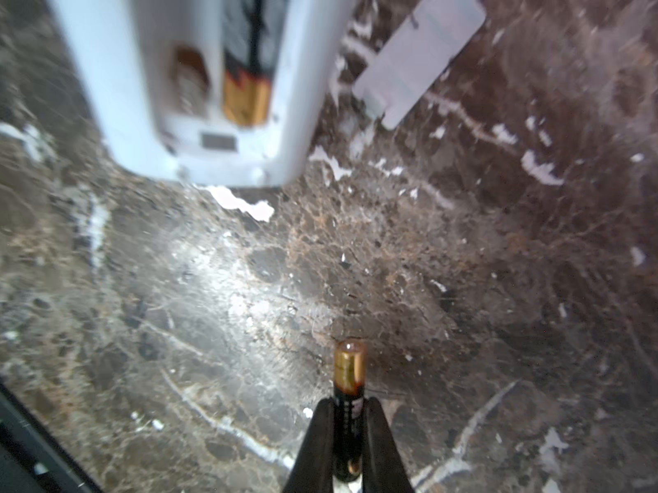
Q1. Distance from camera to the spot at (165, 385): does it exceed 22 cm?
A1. Nope.

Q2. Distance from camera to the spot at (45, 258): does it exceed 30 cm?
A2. Nope.

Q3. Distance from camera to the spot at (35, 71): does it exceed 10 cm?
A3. Yep.

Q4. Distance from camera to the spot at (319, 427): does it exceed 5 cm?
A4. Yep.

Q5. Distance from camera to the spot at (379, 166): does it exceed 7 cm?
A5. Yep.

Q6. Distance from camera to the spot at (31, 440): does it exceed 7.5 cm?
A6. Yep.

